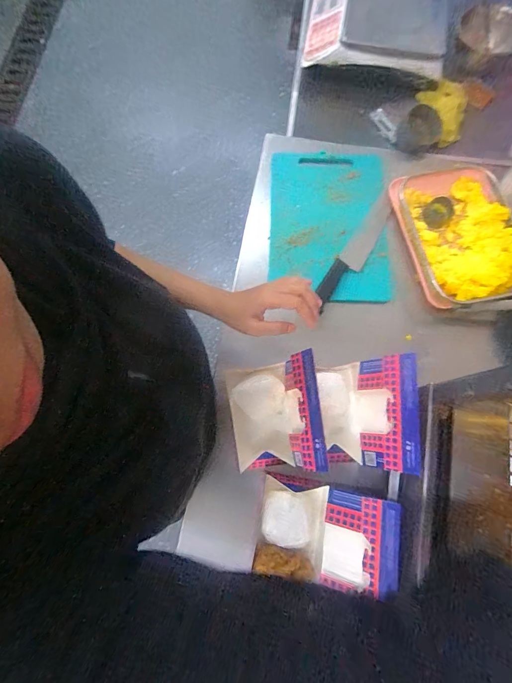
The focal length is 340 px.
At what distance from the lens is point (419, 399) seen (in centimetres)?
49.9

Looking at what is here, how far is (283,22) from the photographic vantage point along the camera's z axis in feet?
6.089

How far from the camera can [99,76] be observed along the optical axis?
177.2 centimetres

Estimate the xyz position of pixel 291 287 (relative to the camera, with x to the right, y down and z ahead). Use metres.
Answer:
(0.045, -0.071, 0.437)

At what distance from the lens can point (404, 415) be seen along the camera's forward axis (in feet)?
1.653

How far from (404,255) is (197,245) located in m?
1.111

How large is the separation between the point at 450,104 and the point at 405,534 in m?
0.919

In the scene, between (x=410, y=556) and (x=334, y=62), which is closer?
(x=410, y=556)

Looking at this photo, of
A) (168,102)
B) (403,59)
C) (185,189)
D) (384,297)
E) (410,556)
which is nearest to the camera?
(410,556)

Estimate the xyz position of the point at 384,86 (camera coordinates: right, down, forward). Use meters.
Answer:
(0.308, -0.609, 0.804)

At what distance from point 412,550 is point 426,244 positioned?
1.752 ft

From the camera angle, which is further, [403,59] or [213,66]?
[213,66]

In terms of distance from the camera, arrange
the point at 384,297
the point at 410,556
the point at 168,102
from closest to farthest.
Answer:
the point at 410,556 → the point at 384,297 → the point at 168,102

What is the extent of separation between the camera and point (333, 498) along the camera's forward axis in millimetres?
534

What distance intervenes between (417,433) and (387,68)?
82.4cm

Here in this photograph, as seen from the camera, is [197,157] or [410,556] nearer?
[410,556]

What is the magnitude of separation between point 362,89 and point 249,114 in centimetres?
119.1

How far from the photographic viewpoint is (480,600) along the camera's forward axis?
390 millimetres

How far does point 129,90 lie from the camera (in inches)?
71.21

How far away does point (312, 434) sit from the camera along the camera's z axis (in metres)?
0.486

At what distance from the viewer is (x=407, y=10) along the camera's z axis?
33.97 inches

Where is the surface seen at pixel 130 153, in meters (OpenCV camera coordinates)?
(-0.628, -0.945, 1.690)

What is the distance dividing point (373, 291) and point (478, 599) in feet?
1.634
